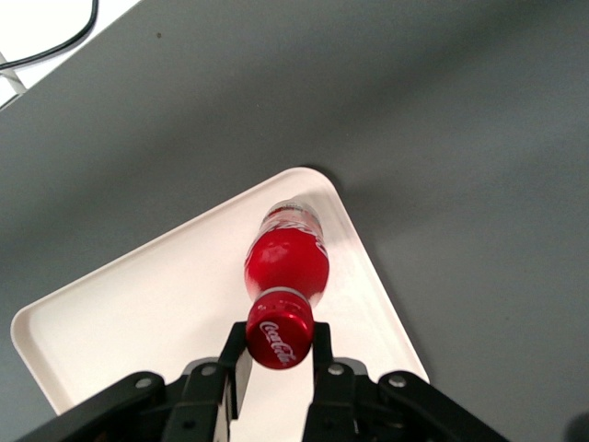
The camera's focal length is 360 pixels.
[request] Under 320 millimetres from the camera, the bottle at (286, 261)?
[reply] Yes
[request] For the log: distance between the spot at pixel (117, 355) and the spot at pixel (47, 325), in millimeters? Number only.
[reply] 78
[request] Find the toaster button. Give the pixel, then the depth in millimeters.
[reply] Not in the image
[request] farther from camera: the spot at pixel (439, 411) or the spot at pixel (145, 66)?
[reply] spot at pixel (145, 66)
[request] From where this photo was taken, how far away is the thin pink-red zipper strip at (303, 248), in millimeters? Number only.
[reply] No thin pink-red zipper strip visible
